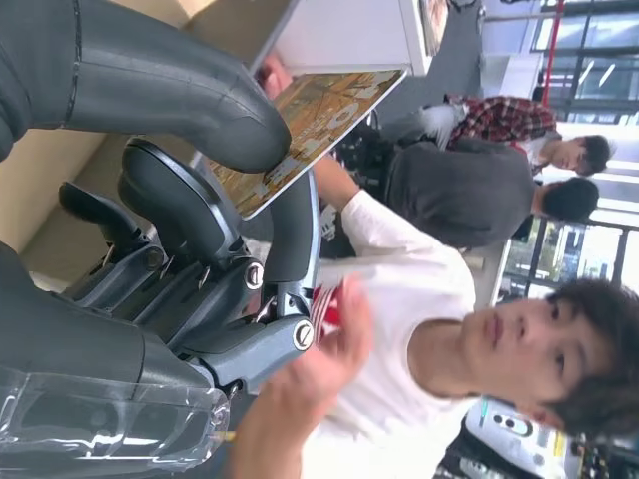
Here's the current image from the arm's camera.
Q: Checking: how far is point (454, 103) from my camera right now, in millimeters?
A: 2078 millimeters
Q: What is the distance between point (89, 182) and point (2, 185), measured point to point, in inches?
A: 3.0 inches
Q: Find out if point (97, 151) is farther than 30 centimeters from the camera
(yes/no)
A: yes
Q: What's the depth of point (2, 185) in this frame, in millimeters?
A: 363 millimeters
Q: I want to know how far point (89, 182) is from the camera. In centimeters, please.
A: 38.3 centimeters
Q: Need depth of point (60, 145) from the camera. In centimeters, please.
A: 39.8 centimeters
